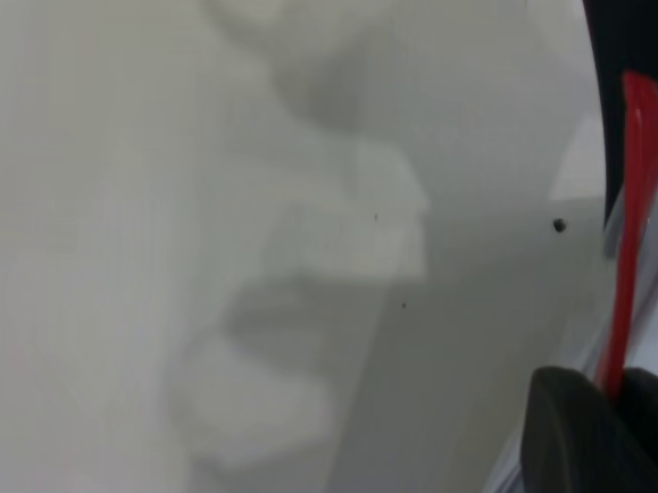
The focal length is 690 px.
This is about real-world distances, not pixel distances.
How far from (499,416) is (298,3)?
0.558 feet

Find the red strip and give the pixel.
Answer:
(634, 209)

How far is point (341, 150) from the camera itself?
0.256m

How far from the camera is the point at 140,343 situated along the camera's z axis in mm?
253

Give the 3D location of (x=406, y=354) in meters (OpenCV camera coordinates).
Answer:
(0.028, 0.039, 0.249)

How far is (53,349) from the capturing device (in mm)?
253

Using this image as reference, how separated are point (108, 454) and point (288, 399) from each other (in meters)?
0.067

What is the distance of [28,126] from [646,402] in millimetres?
229

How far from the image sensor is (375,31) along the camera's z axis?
26.6 centimetres

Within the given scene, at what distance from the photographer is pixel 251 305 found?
0.250m

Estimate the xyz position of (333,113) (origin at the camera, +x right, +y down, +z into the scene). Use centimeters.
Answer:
(0.2, -4.9, 25.7)

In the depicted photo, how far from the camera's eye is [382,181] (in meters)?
0.255

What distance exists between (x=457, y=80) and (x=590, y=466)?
0.632 feet

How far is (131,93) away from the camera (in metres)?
0.264

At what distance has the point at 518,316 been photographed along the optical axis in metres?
0.253
